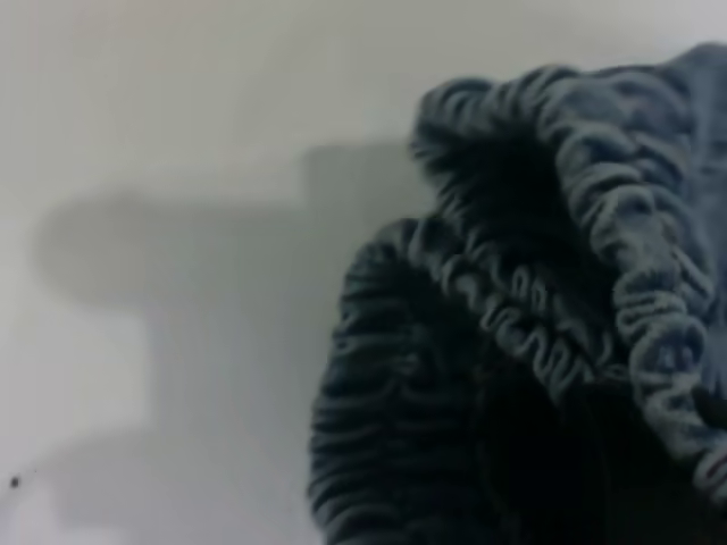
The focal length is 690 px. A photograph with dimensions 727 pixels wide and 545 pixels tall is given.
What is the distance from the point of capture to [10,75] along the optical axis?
0.597 ft

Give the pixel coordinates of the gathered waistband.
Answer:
[591,261]

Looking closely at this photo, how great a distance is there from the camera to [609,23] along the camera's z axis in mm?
230

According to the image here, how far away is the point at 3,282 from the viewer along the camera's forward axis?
6.85 inches
